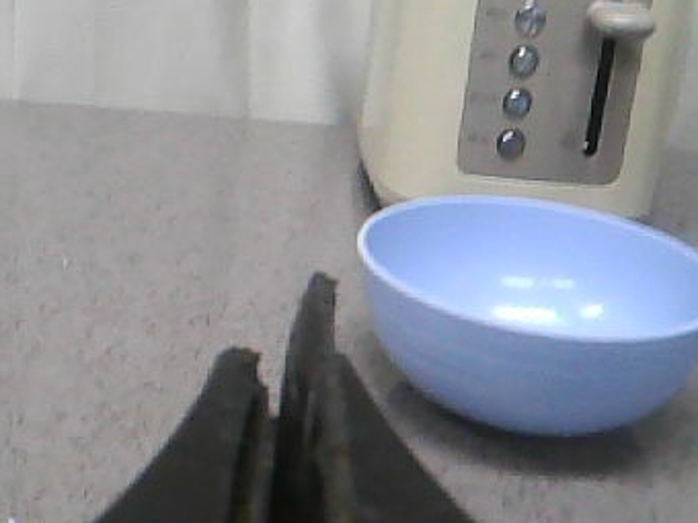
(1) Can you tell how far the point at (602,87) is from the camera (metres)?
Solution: Depth: 0.500 m.
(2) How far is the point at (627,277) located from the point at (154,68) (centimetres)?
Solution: That's roughly 45.8 cm.
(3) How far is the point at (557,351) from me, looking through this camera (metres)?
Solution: It's about 0.323 m away.
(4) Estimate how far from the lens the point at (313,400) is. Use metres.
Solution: 0.111 m.
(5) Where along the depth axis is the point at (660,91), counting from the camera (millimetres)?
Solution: I'd estimate 512 mm.
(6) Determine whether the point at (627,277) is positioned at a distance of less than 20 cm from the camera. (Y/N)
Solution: N.
